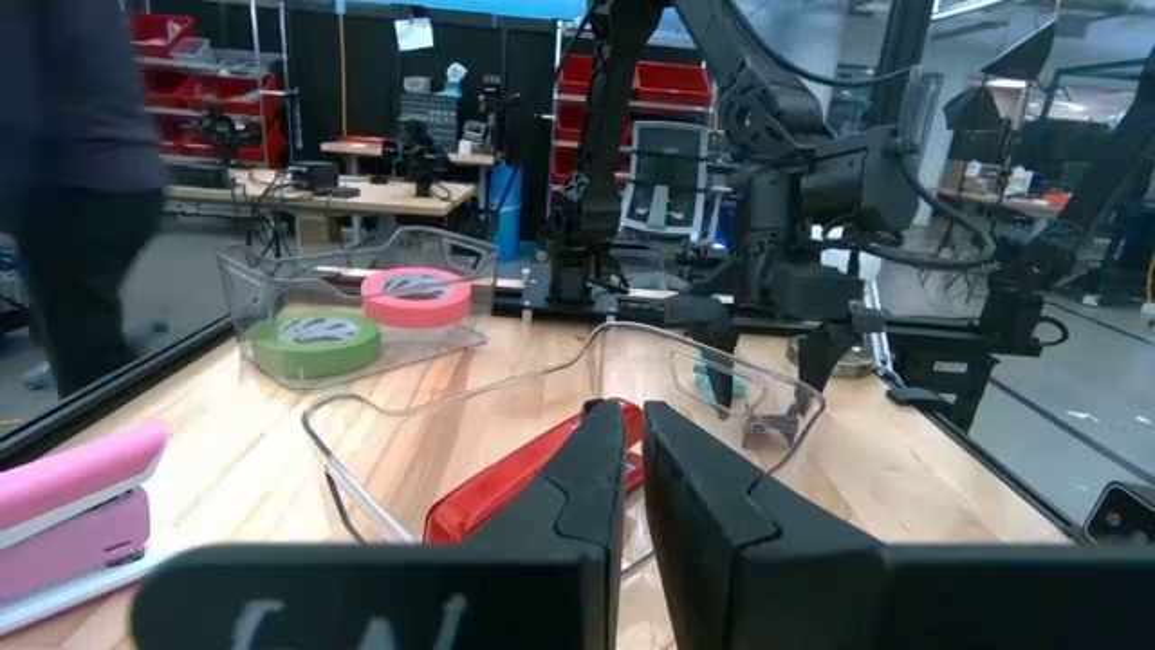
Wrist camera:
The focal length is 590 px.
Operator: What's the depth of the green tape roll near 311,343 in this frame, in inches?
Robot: 21.5 inches.
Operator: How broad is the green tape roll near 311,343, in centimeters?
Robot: 6.6 centimeters.
